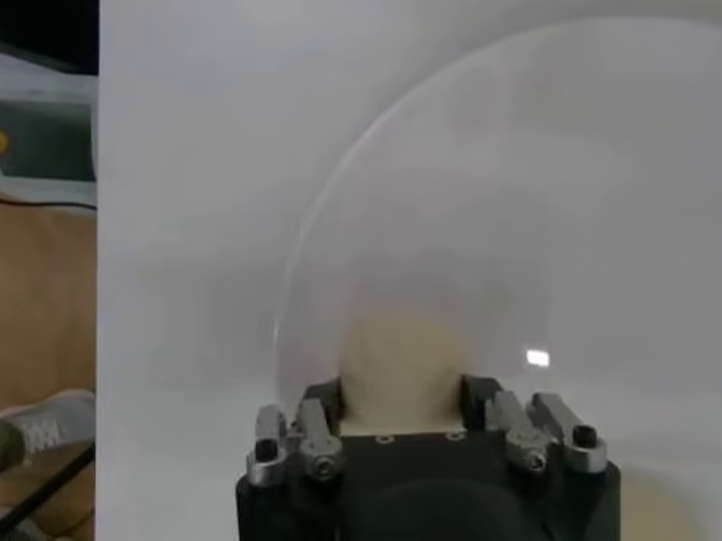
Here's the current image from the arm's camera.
Please report how much more distance separates the camera from the spot at (62, 81) than from the plate seen at (565, 221). Reply in plain English.
=> Around 51.4 cm, I think.
Camera-to-spot at (700, 491) range? Reply in plain English.
=> The camera is 23.5 cm from the spot at (700, 491).
Depth to the spot at (681, 315), please. Reply in plain English.
=> Its depth is about 23.2 cm.
Could you estimate how far the spot at (216, 228) is from the camera? Reply in plain English.
=> 25.0 cm from the camera.
